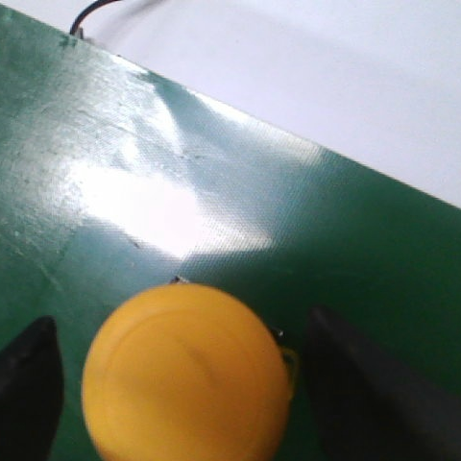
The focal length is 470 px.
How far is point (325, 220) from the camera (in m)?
0.16
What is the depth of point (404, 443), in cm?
7.2
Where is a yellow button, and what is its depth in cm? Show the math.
Pixel: (184, 383)
Edges: (84, 372), (286, 372)
Size in the image = 286 − 84 = 202 px
Actual size ≈ 4.0 cm
Distance = focal length × actual size ÷ size in the image = 470 × 4.0 ÷ 202 = 9.3 cm
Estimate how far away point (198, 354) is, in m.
0.09
